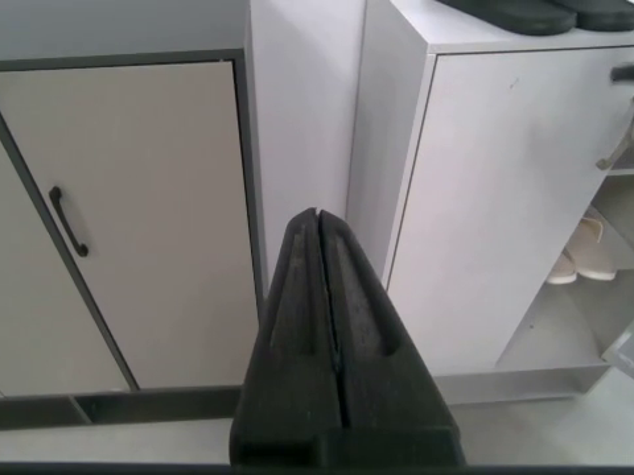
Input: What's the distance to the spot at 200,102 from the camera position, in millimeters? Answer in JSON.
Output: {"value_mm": 404}
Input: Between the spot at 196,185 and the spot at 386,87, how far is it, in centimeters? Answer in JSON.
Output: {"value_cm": 25.6}
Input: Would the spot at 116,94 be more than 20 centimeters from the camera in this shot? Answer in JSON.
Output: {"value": true}
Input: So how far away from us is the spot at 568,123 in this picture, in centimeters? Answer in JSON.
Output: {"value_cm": 46.6}
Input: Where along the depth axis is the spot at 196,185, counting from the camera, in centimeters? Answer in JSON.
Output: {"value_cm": 46.3}
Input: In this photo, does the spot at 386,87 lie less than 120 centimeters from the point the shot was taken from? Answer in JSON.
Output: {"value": true}
